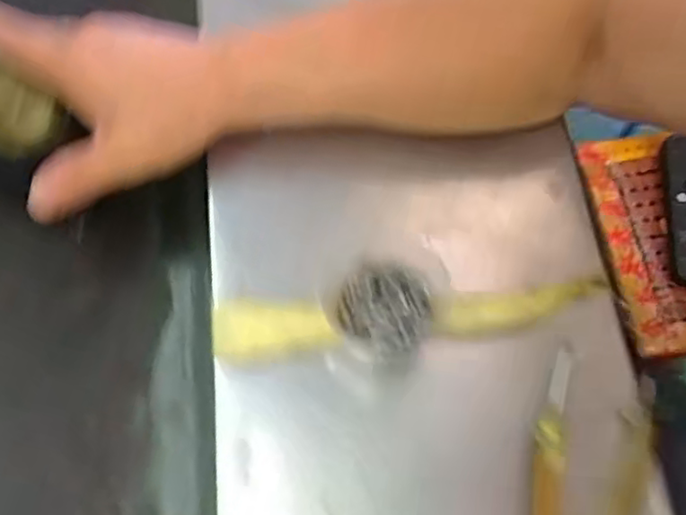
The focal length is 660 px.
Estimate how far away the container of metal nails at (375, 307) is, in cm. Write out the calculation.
Opposite edges: (328, 312), (434, 312)
Physical size ≈ 5.6 cm
Size in pixels = 434 − 328 = 106 px
Depth = focal length × physical size ÷ size in pixels = 660 × 5.6 ÷ 106 = 34.9 cm
